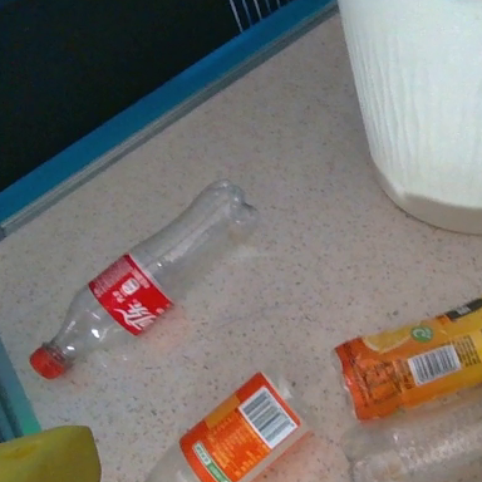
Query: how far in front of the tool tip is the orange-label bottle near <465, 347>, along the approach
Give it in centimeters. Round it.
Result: 21
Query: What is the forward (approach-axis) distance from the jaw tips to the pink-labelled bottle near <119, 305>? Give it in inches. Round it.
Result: 12
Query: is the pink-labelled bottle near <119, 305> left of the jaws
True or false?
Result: true
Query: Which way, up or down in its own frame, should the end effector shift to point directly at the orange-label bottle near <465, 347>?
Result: down
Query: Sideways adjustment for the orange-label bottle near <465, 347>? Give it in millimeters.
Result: right: 106
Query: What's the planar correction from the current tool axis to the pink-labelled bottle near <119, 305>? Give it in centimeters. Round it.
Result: left: 16 and down: 15
